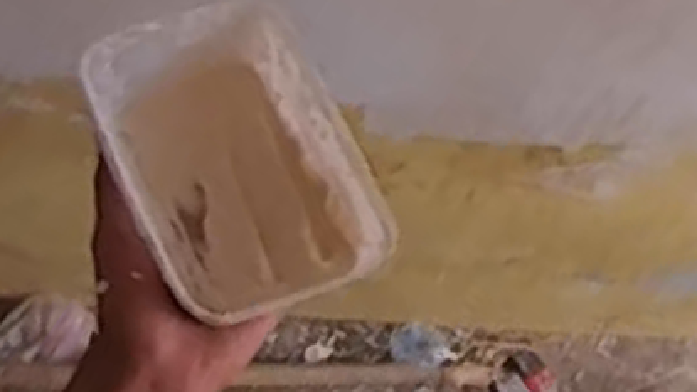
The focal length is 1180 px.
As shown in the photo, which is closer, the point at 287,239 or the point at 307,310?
the point at 287,239

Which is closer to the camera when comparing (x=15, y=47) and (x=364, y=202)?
(x=364, y=202)

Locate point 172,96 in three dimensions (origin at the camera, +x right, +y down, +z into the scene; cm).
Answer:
(-9.7, -5.5, 64.9)

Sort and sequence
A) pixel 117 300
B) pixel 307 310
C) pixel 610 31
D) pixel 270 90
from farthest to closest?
1. pixel 307 310
2. pixel 610 31
3. pixel 270 90
4. pixel 117 300

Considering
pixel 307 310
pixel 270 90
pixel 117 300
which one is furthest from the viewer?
pixel 307 310

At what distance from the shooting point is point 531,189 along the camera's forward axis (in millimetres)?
1170

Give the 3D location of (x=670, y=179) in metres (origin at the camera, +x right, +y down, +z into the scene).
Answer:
(0.302, -0.017, 1.128)

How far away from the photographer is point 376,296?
164.5 centimetres

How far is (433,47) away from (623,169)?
0.959ft

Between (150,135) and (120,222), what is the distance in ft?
0.255

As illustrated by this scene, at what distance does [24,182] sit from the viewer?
4.252 feet

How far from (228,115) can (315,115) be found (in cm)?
5.2

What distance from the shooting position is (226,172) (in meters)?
0.636

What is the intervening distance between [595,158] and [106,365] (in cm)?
62.1

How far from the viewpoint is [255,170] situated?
0.633 m

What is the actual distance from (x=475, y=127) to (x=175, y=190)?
0.441 meters

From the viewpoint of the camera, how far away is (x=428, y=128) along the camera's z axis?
3.377 feet

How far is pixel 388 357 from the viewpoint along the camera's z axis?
166.5cm

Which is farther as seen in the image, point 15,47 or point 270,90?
point 15,47

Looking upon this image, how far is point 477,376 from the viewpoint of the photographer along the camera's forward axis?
1.672 meters

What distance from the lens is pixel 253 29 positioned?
634 millimetres

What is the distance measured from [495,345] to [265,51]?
1.120 metres

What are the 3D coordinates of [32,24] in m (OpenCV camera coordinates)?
(-0.235, -0.128, 0.864)
